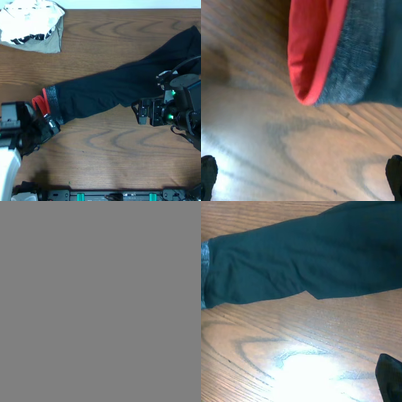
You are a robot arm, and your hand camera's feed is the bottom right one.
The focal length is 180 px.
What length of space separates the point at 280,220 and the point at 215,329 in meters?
0.273

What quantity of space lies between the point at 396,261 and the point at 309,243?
15.2cm

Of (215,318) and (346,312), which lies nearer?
(346,312)

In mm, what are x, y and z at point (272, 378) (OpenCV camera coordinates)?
(-54, 142, 330)

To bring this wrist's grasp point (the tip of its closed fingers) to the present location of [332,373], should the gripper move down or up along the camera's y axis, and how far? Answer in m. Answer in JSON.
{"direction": "down", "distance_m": 0.084}

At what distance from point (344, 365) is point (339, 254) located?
18.8cm

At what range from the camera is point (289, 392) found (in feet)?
1.042

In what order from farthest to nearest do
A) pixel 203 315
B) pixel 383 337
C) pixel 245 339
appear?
1. pixel 203 315
2. pixel 245 339
3. pixel 383 337

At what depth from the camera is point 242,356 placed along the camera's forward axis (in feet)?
1.166

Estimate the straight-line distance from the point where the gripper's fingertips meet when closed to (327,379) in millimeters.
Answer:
234

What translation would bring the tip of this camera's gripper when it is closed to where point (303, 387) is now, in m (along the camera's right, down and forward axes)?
(0.011, 0.114, 0.217)

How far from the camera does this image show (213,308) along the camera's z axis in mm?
394

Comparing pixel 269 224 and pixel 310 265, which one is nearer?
pixel 310 265

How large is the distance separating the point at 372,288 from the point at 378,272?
2.8cm

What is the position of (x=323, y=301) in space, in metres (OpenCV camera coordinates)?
(0.037, -0.001, 0.325)

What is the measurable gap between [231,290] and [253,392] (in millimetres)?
204

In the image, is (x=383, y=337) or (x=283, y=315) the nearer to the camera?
(x=383, y=337)

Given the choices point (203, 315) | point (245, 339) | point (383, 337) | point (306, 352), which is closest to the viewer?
point (383, 337)

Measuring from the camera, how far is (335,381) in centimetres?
29.9

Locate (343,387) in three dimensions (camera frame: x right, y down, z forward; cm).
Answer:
(6.7, 13.8, 29.4)

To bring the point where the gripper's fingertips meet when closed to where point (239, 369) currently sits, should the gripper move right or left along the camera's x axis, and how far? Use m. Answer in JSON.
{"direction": "left", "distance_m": 0.117}

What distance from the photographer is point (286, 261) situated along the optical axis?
0.351 meters

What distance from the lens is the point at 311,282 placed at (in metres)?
0.333

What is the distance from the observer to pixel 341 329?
308 millimetres

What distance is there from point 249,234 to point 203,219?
169 mm

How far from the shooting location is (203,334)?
1.287ft

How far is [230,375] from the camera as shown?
356mm
